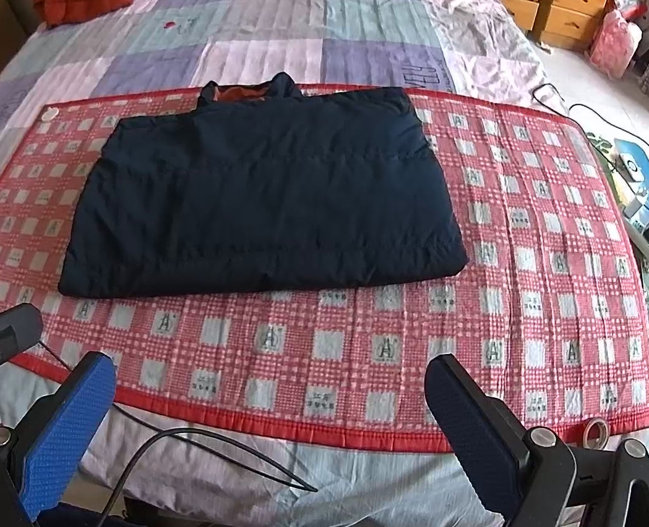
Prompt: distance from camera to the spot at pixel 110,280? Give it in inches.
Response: Estimated at 18.0in.

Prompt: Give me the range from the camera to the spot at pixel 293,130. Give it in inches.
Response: About 20.1in.

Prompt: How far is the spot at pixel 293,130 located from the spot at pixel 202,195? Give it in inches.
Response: They're about 6.3in apart.

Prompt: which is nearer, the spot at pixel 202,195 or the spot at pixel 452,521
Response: The spot at pixel 452,521 is nearer the lens.

